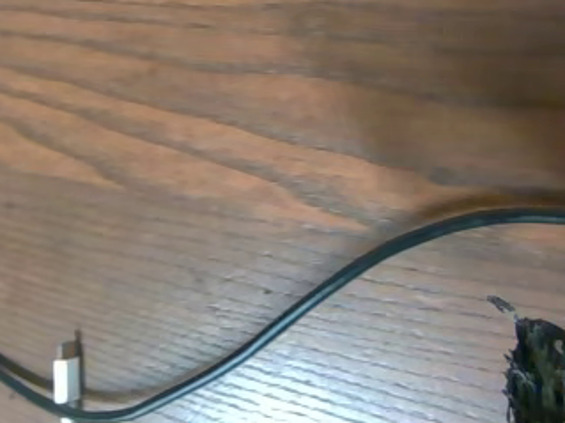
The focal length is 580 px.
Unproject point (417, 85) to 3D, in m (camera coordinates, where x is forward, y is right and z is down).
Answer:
(0.193, 0.044, -0.042)

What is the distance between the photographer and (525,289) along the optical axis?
0.596ft

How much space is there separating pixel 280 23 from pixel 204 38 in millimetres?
31

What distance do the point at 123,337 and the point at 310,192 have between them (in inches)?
3.72

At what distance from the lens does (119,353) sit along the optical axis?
0.740 ft

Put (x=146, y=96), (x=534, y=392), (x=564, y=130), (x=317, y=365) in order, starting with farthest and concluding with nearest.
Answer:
(x=146, y=96)
(x=317, y=365)
(x=564, y=130)
(x=534, y=392)

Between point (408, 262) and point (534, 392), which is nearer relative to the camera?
point (534, 392)

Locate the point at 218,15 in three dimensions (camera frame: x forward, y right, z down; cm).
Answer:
(21.7, -2.5, -7.6)

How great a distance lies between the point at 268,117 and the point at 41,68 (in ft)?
0.371

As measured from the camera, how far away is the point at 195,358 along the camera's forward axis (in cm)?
21.5

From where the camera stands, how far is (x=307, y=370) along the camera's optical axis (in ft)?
0.662

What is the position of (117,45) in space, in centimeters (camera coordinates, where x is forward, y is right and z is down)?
(23.2, -6.9, -7.0)

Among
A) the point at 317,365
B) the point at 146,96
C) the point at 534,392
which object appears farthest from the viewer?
the point at 146,96

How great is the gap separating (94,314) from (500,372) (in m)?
0.148

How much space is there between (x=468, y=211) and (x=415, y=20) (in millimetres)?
65

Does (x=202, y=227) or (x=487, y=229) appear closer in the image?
(x=487, y=229)

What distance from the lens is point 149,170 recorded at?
0.735 feet

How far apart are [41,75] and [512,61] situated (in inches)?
7.45

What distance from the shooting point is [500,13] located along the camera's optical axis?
186 millimetres

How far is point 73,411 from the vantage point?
0.230m

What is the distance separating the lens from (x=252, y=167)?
0.690 feet

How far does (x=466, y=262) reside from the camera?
187mm

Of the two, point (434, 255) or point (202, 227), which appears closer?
point (434, 255)
